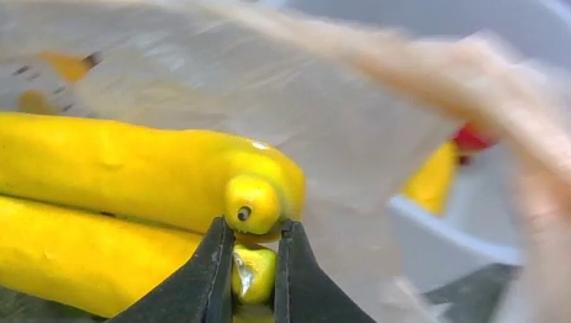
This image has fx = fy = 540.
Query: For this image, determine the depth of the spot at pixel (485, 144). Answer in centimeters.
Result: 53.7 cm
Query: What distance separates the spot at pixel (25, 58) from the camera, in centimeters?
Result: 20.2 cm
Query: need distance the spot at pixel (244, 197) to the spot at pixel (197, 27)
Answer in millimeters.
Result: 78 mm
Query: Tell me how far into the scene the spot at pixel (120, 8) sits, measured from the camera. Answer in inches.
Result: 7.1 in
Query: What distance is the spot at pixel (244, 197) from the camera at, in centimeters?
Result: 12.4 cm
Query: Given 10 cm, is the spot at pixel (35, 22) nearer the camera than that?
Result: no
